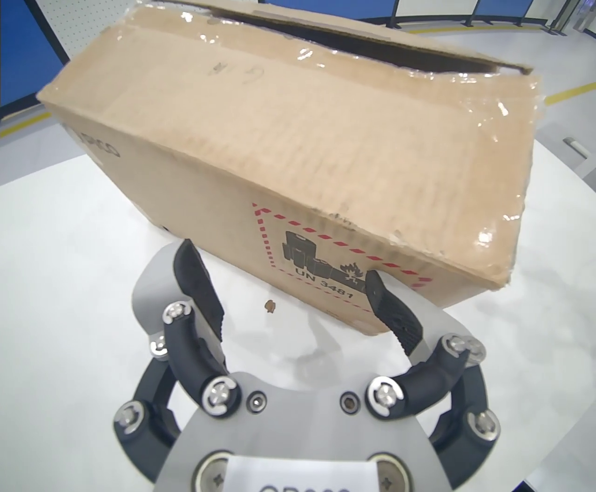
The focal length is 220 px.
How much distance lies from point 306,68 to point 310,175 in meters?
0.081

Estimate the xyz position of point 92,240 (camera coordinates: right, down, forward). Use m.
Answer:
(-0.270, -0.007, 0.271)

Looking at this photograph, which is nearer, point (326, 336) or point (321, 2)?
point (326, 336)

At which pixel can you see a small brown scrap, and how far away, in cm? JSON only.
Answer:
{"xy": [268, 305], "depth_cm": 23.5}

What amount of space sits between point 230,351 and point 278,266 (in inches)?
4.20

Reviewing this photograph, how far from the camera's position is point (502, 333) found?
0.221m

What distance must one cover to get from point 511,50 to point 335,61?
3829 mm

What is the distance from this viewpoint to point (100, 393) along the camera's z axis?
0.194m

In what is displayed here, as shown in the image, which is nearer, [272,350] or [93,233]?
[272,350]

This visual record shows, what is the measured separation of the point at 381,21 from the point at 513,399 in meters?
3.193

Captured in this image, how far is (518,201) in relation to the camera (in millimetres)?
95

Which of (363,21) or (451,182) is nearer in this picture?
(451,182)

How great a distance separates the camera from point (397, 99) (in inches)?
4.81

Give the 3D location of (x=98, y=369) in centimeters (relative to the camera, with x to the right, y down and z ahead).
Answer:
(-20.2, 12.1, 20.4)

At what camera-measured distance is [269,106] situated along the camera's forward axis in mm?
120

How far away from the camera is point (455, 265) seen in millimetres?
88

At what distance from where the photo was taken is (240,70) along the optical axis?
13.1 centimetres

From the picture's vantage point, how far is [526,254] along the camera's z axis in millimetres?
266
